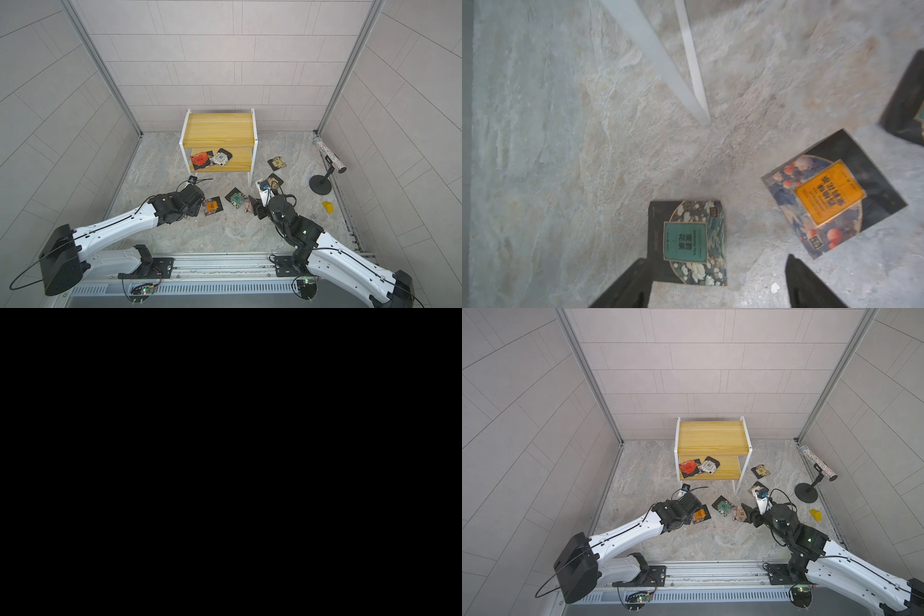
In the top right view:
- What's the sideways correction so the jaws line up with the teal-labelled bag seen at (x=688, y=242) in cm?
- left: 3.2 cm
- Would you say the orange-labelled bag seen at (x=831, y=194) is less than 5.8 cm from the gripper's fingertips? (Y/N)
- N
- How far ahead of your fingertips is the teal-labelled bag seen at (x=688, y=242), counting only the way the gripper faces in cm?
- 7.5 cm
